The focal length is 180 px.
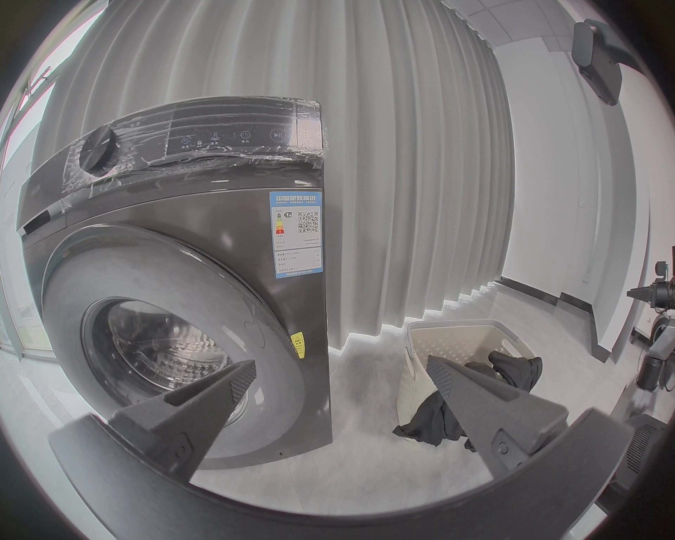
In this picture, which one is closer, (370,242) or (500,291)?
(370,242)

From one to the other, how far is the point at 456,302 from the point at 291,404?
154.2cm

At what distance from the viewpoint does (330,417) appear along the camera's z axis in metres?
0.39

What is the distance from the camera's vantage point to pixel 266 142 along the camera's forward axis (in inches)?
6.86

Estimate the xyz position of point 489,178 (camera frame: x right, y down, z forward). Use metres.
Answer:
(1.192, -0.712, 1.064)

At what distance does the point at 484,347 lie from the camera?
0.54m

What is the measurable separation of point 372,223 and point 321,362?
2.135ft

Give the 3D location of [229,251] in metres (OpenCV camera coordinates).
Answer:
(-0.130, -0.022, 0.201)

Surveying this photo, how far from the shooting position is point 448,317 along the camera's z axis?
114.8 centimetres

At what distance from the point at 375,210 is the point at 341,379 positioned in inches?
30.27

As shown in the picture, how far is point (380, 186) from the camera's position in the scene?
2.446ft

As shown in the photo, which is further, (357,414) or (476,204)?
(476,204)

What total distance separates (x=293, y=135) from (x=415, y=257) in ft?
3.17

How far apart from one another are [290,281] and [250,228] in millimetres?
86

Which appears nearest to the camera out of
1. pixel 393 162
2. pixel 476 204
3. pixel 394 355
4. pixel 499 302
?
pixel 393 162

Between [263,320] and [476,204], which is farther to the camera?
[476,204]

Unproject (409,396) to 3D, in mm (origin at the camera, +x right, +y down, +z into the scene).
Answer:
(214, 374, 451)

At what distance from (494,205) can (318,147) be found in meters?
1.74

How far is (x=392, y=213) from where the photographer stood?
2.539ft

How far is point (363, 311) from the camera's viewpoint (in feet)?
3.15

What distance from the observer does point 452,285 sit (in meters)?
1.27

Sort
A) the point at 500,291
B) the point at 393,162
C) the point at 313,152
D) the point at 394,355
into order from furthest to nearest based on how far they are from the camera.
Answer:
the point at 500,291
the point at 394,355
the point at 393,162
the point at 313,152

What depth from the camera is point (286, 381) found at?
9.10 inches
